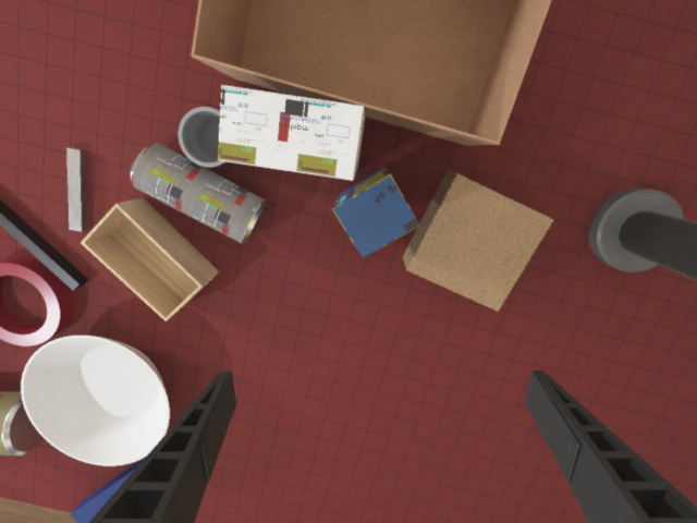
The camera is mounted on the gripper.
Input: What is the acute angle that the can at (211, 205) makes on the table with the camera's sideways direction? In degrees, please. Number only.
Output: 28
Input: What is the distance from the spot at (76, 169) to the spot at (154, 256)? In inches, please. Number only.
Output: 5
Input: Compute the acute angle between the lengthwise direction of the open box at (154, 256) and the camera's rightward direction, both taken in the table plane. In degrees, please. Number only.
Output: 47
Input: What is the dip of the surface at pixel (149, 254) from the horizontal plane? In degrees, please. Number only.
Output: 0
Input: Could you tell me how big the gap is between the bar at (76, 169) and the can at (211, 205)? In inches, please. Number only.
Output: 3
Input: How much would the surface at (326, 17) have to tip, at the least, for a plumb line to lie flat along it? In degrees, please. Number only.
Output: 90
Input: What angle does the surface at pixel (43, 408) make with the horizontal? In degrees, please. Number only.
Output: 57
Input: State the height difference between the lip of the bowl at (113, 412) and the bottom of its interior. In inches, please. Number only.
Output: 2
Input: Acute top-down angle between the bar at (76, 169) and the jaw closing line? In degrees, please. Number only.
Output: 81
